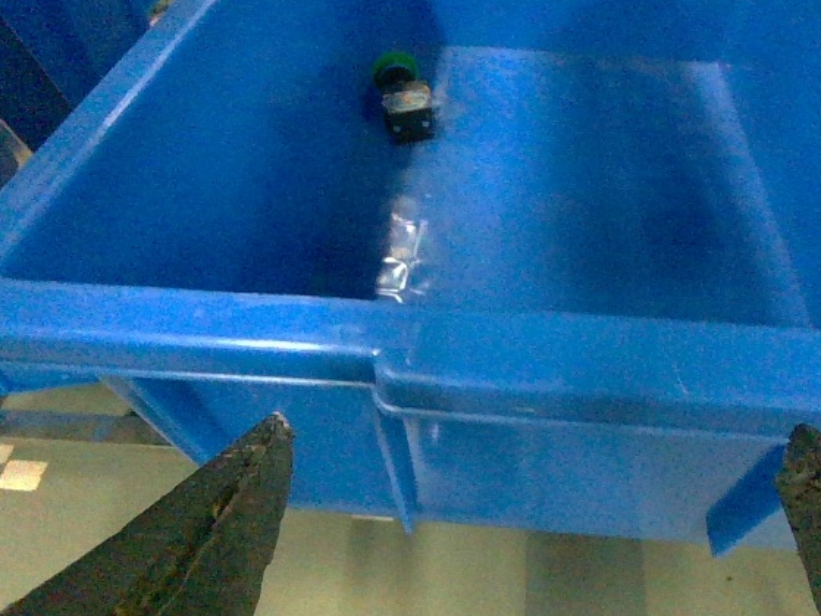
(1) Quick one: depth of the green button seen at (x=400, y=91)?
Solution: The camera depth at the green button seen at (x=400, y=91) is 46.5 centimetres.
(2) Should you shift left or right to be lined up with the green button seen at (x=400, y=91)?
Solution: The lateral correction needed for the green button seen at (x=400, y=91) is to the left.
